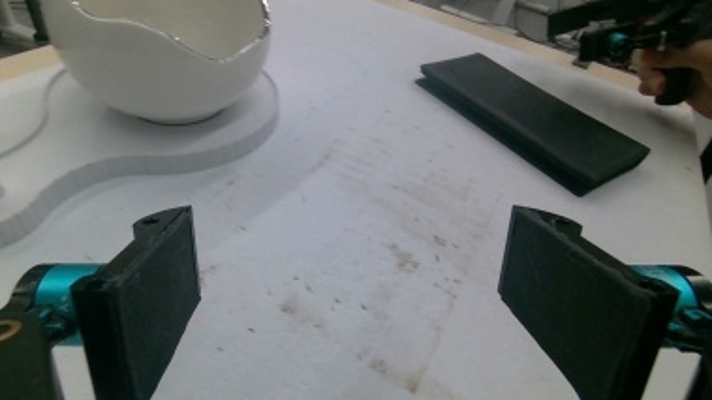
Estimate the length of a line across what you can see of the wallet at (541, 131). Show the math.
Real size ≈ 19.0 cm
Edge pixels: (422, 64), (617, 174)
Size in the image = √((617 − 422)² + (174 − 64)²) = 224 px
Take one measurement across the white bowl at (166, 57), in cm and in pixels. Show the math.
Real size ≈ 11.8 cm
Edge pixels: (62, 61), (263, 61)
Size in the image = 263 − 62 = 201 px
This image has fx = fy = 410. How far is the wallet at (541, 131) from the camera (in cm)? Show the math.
Depth = focal length × real size / size in the image = 410 × 19.0 / 224 = 34.8 cm
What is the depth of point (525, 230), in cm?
9.7
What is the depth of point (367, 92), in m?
0.38
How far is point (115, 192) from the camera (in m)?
0.25
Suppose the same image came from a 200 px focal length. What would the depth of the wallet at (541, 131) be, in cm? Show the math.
Depth = focal length × real size / size in the image = 200 × 19.0 / 224 = 17.0 cm
